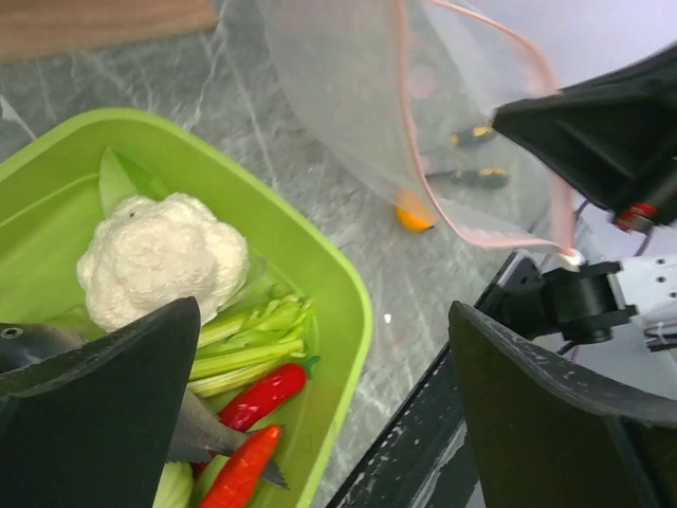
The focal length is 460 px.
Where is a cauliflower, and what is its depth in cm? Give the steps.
Pixel: (163, 256)
Endpoints: (76, 267), (247, 252)
Size in pixels = √((247 - 76)² + (267 - 252)²) = 172 px
Real size ≈ 11.6 cm
Depth = focal length × real size / size in pixels = 460 × 11.6 / 172 = 31.0 cm
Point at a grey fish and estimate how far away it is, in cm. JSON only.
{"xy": [11, 346], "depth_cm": 24.8}
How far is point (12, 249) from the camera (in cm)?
32.3
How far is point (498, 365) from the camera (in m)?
0.10
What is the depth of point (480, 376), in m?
0.11
